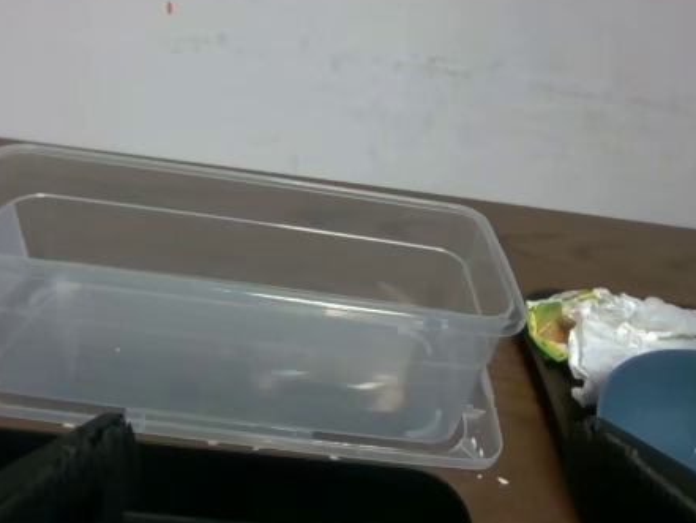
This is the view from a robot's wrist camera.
Depth-wise, how much farther is pixel (x=377, y=190) than pixel (x=157, y=463)? A rough figure will do.
approx. 381 millimetres
Looking at this photo, what's the depth of pixel (x=460, y=223)? A rough figure will do.
approx. 337 millimetres
Does pixel (x=545, y=111) appear deeper in the image than pixel (x=139, y=345)? Write 1 for yes and 0 for no.
1
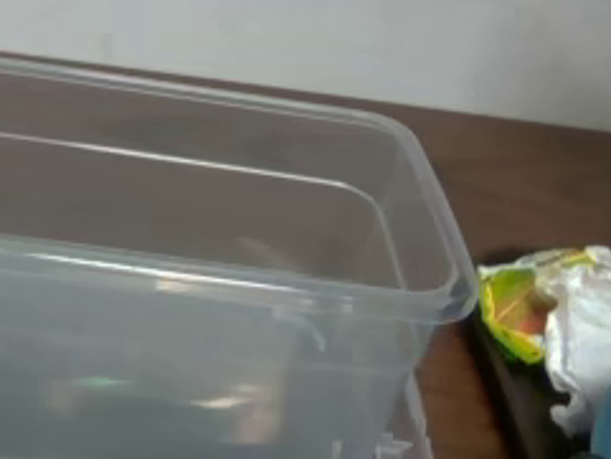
Depth-wise, how much farther is pixel (x=135, y=51) than pixel (x=394, y=394)? A rough figure will do.
approx. 317 millimetres
Looking at this photo, what's the depth of pixel (x=315, y=16)? A rough figure will do.
approx. 594 millimetres
Does pixel (x=528, y=275) appear deeper in the image than pixel (x=594, y=161)? Write 1 for yes and 0 for no.
0
